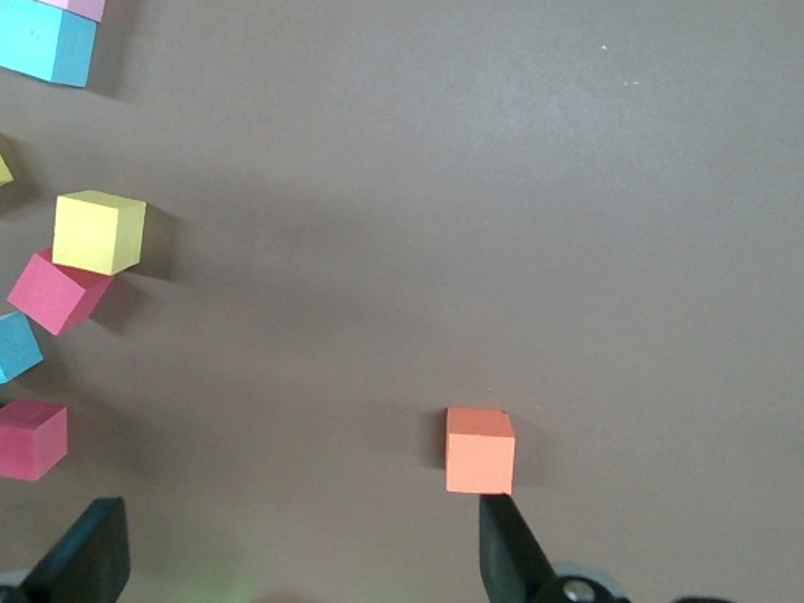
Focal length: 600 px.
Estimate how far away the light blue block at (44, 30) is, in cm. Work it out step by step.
Real size ≈ 6.1 cm
Opposite edges: (30, 75), (52, 6)
Size in pixels = √((52 - 30)² + (75 - 6)²) = 72 px
Depth = focal length × real size / size in pixels = 600 × 6.1 / 72 = 50.8 cm
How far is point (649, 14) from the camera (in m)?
0.502
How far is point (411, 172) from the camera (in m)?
0.556
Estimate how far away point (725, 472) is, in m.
0.585
